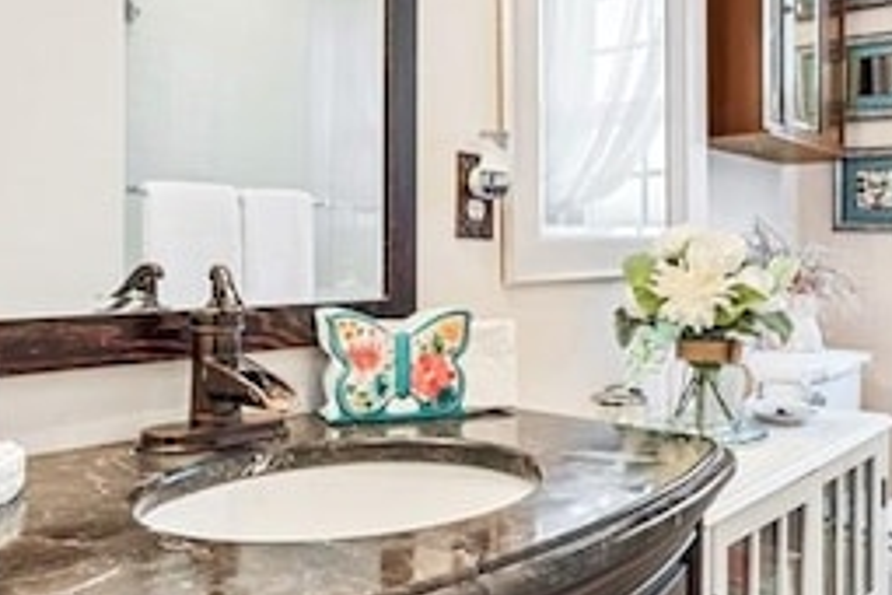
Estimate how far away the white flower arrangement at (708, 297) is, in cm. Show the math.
Opposite edges: (621, 276), (802, 276)
True size ≈ 29.4 cm
Size in pixels = 802 − 621 = 181 px
Focal length ≈ 910 px
Depth = focal length × true size / size in pixels = 910 × 29.4 / 181 = 147.8 cm
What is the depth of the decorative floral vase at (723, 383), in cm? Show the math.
Opposite edges: (722, 335), (722, 442)
True size ≈ 18.3 cm
Size in pixels = 442 − 335 = 107 px
Depth = focal length × true size / size in pixels = 910 × 18.3 / 107 = 155.6 cm
